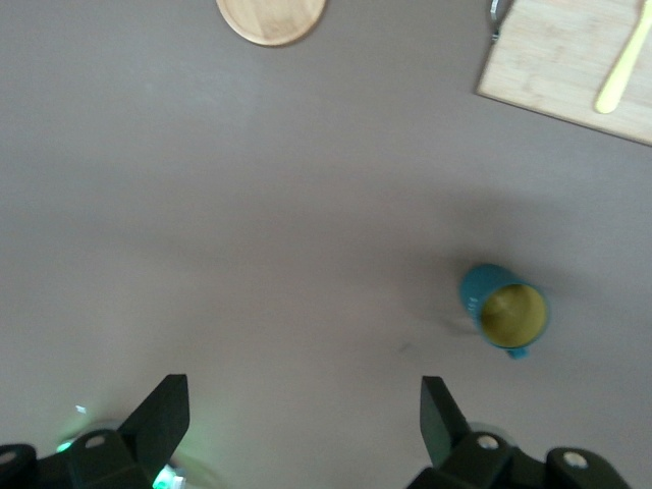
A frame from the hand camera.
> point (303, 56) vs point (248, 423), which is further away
point (248, 423)
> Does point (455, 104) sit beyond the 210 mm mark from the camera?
yes
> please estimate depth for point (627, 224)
approx. 512 mm
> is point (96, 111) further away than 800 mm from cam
no
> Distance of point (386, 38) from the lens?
approx. 486 mm
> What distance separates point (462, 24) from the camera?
approx. 477 mm
